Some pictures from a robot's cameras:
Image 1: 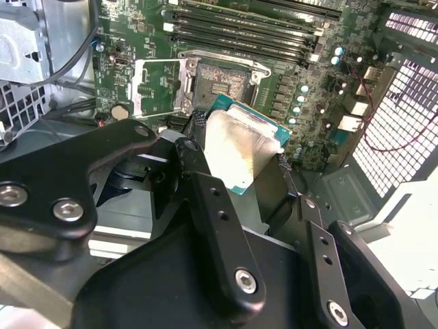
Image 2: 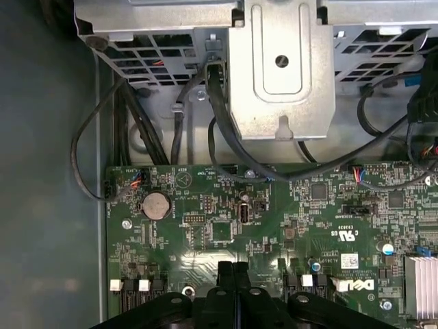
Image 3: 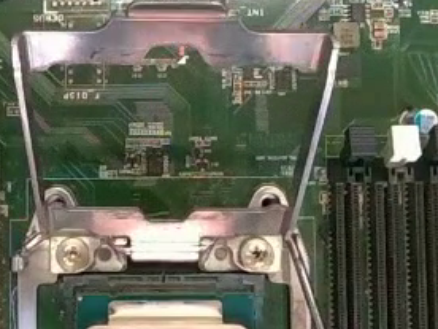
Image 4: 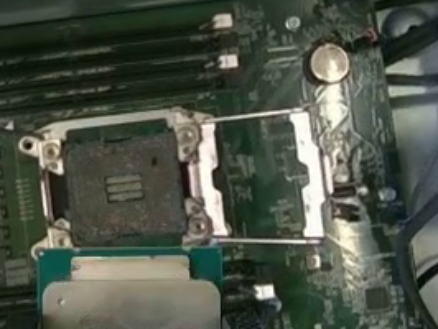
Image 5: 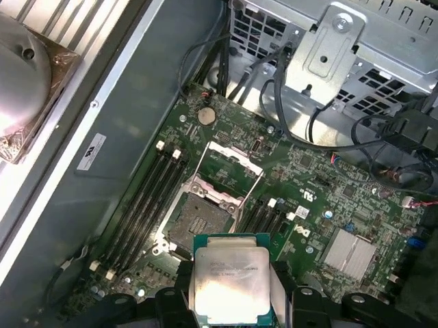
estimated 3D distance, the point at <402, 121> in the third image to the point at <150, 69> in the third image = 6.8 centimeters
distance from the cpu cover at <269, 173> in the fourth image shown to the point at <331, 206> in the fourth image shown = 3.6 centimeters
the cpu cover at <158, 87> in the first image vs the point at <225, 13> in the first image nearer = The point at <225, 13> in the first image
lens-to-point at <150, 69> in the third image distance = 16.7 centimeters
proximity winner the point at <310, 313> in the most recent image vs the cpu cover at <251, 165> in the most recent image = The point at <310, 313> in the most recent image
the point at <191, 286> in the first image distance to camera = 6.4 centimeters
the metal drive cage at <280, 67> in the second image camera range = 12.5 centimeters
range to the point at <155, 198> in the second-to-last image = 33.8 centimeters
